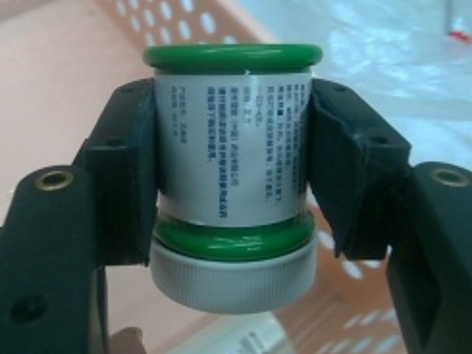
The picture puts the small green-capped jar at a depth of 8.4cm.
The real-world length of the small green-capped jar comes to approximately 5.3cm.
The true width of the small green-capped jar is 3.0cm.
